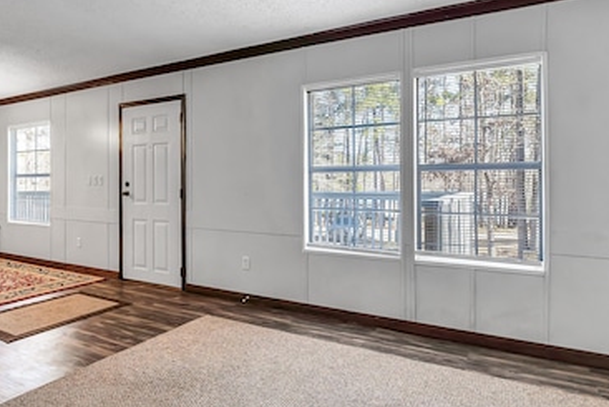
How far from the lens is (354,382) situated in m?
2.87

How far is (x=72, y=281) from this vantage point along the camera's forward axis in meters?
5.11

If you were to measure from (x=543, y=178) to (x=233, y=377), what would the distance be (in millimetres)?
2459

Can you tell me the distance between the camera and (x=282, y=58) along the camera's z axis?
4.28 metres

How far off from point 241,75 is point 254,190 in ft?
3.79

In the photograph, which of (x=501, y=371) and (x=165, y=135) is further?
(x=165, y=135)

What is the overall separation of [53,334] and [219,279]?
1.73 meters

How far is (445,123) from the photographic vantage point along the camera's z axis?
373cm

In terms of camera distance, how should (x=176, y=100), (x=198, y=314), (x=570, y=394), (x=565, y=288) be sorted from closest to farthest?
(x=570, y=394)
(x=565, y=288)
(x=198, y=314)
(x=176, y=100)

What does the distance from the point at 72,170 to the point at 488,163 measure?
4.89 m

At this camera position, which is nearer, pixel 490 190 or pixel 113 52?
pixel 490 190

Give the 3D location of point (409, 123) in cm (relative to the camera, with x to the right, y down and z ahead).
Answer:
(80, -65, 379)

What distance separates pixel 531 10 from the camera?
338 centimetres

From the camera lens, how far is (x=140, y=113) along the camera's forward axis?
5121 millimetres

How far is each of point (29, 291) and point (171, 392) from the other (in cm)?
293

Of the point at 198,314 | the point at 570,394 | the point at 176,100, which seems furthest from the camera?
the point at 176,100

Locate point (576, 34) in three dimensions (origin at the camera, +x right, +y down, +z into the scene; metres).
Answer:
(1.77, -1.14, 3.29)

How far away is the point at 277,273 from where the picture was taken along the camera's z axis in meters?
4.41

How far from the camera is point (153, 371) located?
9.25 ft

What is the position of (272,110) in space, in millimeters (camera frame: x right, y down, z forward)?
(-322, -894, 4351)

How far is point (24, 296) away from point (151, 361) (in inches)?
90.0

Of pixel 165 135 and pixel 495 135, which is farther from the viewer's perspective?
pixel 165 135

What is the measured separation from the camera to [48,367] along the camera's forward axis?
9.12 feet
